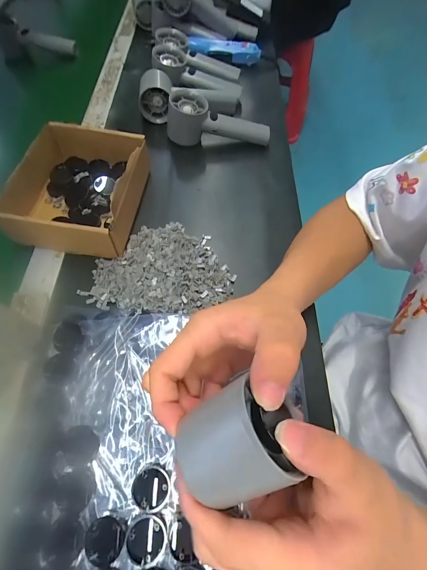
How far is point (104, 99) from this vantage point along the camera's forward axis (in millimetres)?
508

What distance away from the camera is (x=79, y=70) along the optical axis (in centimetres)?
57.1

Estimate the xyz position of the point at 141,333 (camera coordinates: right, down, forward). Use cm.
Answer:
(-7.4, 4.9, 29.1)

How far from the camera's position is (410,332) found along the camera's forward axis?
0.923 ft

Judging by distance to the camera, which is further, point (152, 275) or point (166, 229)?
point (166, 229)

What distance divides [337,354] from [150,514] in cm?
33.0

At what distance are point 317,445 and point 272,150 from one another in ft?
1.368

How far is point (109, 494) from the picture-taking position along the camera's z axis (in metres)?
0.231

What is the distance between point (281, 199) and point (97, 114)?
35.0 centimetres

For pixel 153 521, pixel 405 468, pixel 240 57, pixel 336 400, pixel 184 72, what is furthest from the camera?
pixel 240 57

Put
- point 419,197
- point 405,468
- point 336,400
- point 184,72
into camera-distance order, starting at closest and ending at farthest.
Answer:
point 419,197
point 405,468
point 336,400
point 184,72

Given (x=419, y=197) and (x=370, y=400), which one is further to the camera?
(x=370, y=400)

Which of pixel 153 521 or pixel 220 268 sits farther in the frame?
pixel 220 268

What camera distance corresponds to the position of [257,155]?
17.45 inches

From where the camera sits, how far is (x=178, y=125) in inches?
16.49

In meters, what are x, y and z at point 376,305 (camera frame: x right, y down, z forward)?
(0.311, 0.038, 0.539)

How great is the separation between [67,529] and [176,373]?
169 mm

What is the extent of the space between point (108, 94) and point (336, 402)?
0.643m

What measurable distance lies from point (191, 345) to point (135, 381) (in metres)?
0.124

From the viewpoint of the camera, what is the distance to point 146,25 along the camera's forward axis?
0.625m

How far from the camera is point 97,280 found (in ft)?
1.086

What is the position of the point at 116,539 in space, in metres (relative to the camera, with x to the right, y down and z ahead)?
(-0.074, 0.196, 0.217)

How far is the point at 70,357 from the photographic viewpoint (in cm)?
28.1
